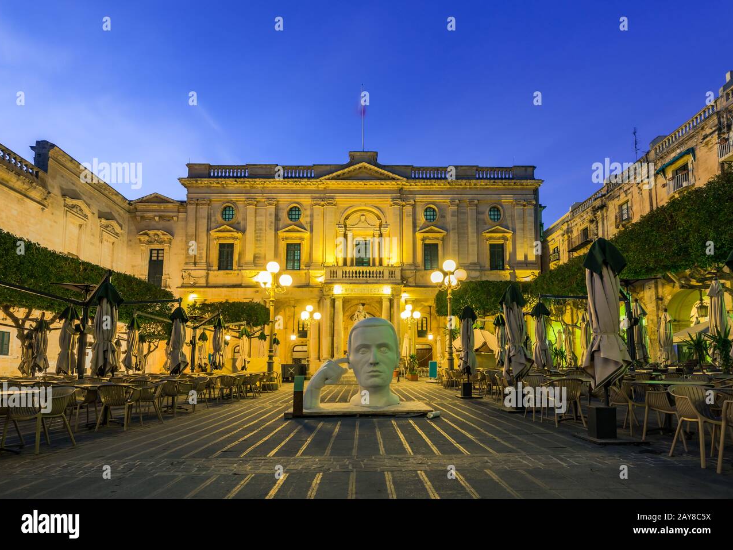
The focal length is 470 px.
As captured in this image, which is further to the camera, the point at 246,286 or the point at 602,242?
the point at 246,286

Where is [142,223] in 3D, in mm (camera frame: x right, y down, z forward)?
(-19715, -4495, 41349)

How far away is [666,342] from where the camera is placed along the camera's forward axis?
15.6m

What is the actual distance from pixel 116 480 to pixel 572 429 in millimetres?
6961

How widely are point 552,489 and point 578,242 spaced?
36409mm

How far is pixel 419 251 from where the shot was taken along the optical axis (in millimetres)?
39631

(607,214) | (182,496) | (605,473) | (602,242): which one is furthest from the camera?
(607,214)

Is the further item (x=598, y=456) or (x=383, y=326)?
(x=383, y=326)

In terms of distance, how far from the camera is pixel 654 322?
2266 centimetres

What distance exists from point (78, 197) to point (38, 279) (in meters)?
16.5

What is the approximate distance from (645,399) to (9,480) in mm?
8203

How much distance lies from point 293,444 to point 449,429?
2.88 m

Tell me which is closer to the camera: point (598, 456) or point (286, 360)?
point (598, 456)

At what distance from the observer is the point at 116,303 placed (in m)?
10.5

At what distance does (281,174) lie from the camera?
4021cm

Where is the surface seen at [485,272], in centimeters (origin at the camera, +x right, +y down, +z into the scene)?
(989, -19, 3908)

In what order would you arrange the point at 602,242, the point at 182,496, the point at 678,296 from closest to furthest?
the point at 182,496, the point at 602,242, the point at 678,296

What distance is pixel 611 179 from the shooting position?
105 feet

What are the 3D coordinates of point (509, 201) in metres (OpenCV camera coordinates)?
(12.15, -6.26, 40.11)

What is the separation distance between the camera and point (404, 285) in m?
38.0

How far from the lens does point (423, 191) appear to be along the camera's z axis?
40162 mm

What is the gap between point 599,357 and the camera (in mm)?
6958

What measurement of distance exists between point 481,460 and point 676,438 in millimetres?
2353
